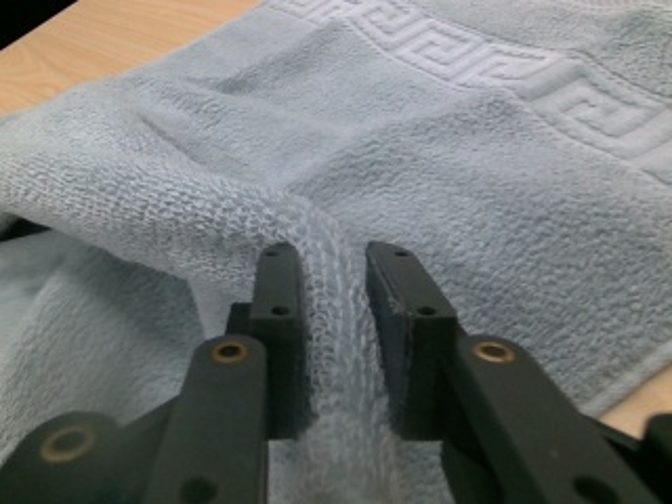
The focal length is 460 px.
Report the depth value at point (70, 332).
16.6 centimetres
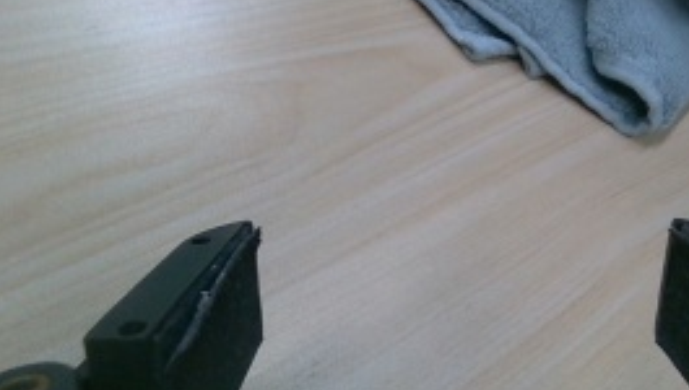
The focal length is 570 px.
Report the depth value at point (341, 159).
17.7 centimetres
